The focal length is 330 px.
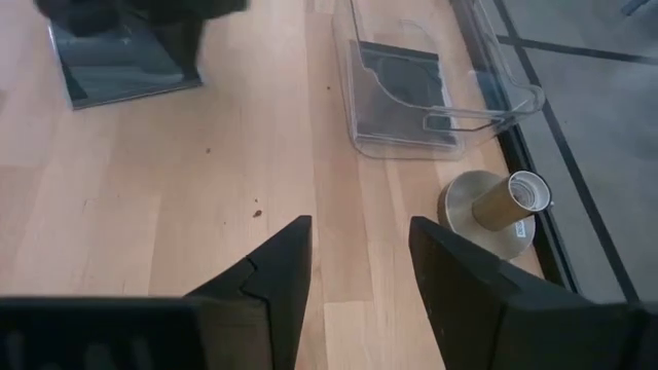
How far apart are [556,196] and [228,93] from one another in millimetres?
1780

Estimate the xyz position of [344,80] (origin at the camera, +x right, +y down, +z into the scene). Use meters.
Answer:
(0.020, -0.123, 0.401)

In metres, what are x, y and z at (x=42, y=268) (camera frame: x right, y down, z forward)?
(-0.216, 0.065, 0.248)

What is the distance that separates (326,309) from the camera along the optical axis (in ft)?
0.936

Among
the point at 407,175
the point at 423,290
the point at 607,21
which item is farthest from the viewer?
the point at 607,21

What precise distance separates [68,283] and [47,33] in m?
0.259

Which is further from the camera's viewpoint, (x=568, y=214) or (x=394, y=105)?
(x=568, y=214)

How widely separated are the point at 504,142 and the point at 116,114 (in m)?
0.437

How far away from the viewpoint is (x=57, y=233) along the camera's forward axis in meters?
0.260

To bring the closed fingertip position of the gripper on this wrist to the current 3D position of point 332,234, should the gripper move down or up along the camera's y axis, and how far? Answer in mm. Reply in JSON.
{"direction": "down", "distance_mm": 31}

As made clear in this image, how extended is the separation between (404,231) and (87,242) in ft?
0.918

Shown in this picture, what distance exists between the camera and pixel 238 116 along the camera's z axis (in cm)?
34.6

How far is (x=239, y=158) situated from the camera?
1.071 ft

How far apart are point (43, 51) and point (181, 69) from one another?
0.128m

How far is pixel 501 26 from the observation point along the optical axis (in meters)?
2.123

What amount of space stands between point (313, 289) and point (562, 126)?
6.896ft

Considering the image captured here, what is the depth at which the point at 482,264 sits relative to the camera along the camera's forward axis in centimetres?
7.2

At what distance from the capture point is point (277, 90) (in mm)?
373

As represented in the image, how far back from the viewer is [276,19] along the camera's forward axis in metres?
0.420

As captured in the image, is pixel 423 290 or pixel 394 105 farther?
pixel 394 105

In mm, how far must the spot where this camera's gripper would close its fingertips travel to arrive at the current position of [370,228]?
222

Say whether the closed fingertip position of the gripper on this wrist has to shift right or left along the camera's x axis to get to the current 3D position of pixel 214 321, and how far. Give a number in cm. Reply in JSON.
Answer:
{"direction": "left", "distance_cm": 2.4}

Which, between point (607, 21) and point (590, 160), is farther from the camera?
point (607, 21)

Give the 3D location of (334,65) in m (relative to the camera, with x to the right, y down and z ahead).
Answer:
(0.008, -0.146, 0.411)

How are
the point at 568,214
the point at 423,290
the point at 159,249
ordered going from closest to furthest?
the point at 423,290, the point at 159,249, the point at 568,214

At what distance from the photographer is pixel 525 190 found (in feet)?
0.973

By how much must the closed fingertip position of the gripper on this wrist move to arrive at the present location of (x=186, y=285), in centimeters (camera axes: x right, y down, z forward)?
(-12.5, 6.5, 15.8)
